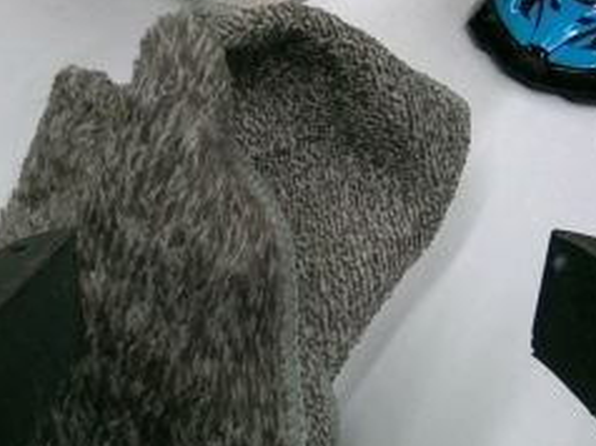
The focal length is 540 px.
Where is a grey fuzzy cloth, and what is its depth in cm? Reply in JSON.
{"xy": [191, 404], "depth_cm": 10.7}
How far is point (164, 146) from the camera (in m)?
0.113
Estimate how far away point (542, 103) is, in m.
0.218
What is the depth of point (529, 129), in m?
0.211
